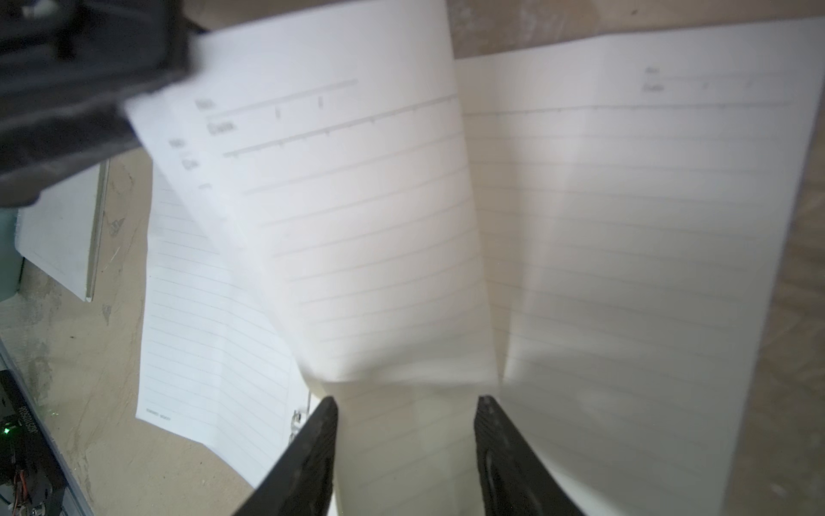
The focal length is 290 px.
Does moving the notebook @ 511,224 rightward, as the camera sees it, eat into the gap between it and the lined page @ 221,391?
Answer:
No
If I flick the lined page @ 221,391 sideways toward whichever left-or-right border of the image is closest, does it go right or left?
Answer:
Left
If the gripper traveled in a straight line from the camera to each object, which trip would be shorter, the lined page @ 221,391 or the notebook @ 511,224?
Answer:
The notebook
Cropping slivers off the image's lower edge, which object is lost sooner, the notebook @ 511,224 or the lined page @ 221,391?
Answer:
The lined page
